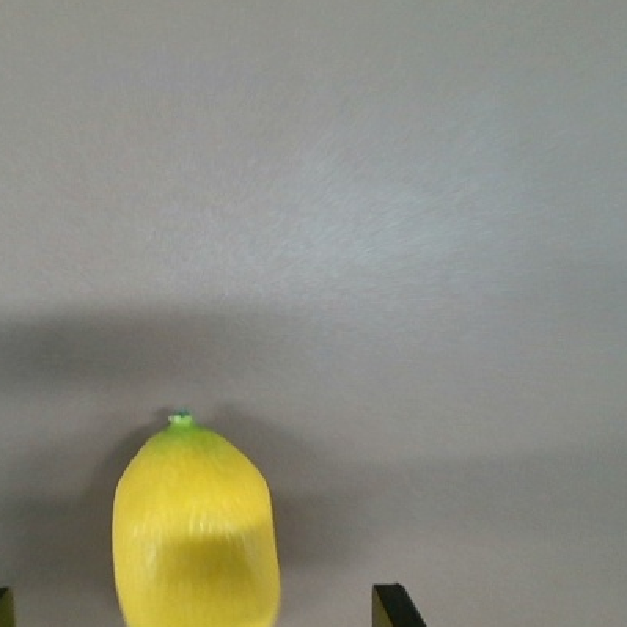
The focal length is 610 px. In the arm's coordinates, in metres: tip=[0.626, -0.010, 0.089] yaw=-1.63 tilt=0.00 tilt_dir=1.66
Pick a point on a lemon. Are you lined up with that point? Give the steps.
Lemon: at (195, 544)
Where the gripper would land: (200, 549)
Gap right in the image ≈ -0.001 m
Gap up in the image ≈ 0.002 m
Image right, in the arm's axes = (cos(yaw), sin(yaw)) = (cos(-1.63), sin(-1.63)) = (-0.059, -0.998)
Image up, in the arm's axes = (-sin(yaw), cos(yaw)) = (0.998, -0.059)
Move = gap right * image right + gap up * image up = -0.001 * (-0.059, -0.998) + 0.002 * (0.998, -0.059) = (0.002, 0.001) m
Target = tip + move = (0.626, -0.010) + (0.002, 0.001) = (0.628, -0.009) m
Length of the move = sqrt(0.002^2 + 0.001^2) = 0.002 m
Lined up (within 0.02 m)? 0.002 < 0.02, so yes
